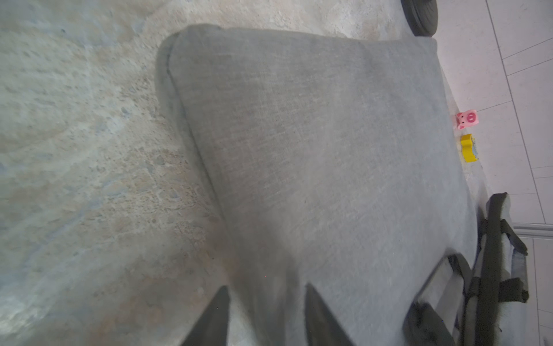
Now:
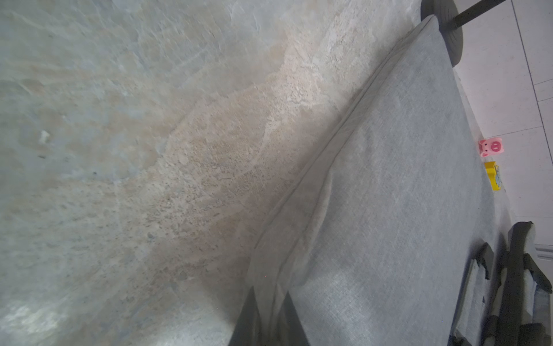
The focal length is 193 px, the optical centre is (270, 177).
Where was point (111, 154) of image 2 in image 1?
[81, 17]
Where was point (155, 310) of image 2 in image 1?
[128, 186]
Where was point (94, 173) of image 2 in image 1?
[62, 30]
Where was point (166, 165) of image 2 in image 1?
[143, 46]
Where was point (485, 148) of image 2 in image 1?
[461, 120]
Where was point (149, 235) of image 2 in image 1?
[123, 110]
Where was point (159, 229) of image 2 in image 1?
[134, 107]
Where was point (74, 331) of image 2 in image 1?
[35, 187]
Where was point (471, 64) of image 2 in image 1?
[447, 41]
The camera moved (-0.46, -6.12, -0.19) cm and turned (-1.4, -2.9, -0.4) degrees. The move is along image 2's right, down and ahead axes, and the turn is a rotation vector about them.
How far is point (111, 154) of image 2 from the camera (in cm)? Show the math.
Match in image 1: (81, 17)
Lens distortion: small, but non-square pixels can throw off triangulation
Estimated depth ≈ 9.3 cm
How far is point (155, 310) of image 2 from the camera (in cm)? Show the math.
Match in image 1: (128, 186)
Lens distortion: small, but non-square pixels can throw off triangulation
Estimated depth ≈ 9.7 cm
